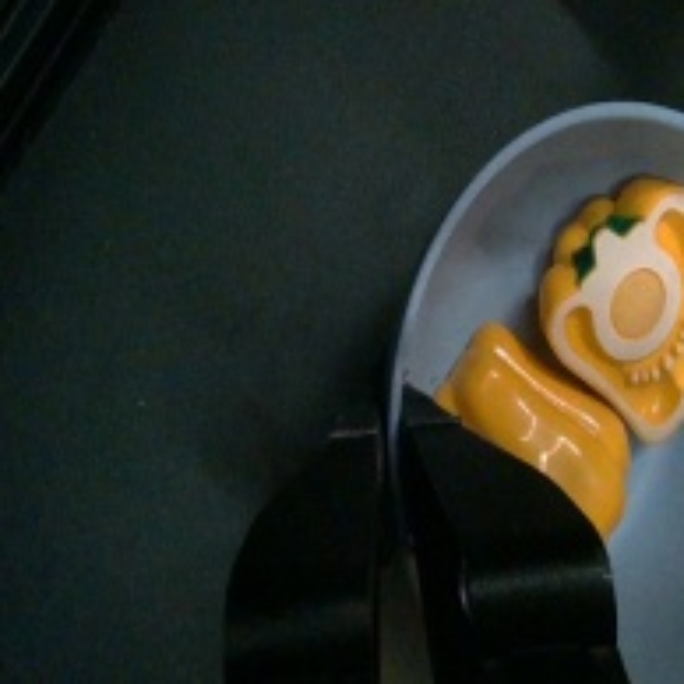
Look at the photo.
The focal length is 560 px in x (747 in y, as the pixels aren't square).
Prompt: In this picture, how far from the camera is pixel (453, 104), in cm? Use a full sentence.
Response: The range from the camera to pixel (453, 104) is 20.0 centimeters.

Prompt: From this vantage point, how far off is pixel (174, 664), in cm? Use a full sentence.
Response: The range from the camera to pixel (174, 664) is 20.0 centimeters.

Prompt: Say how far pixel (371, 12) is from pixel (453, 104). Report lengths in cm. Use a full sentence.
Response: The vector from pixel (371, 12) to pixel (453, 104) has a length of 3.9 centimeters.

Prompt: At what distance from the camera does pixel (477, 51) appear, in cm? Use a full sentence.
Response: Along the camera's viewing axis, pixel (477, 51) is 20.1 centimeters out.

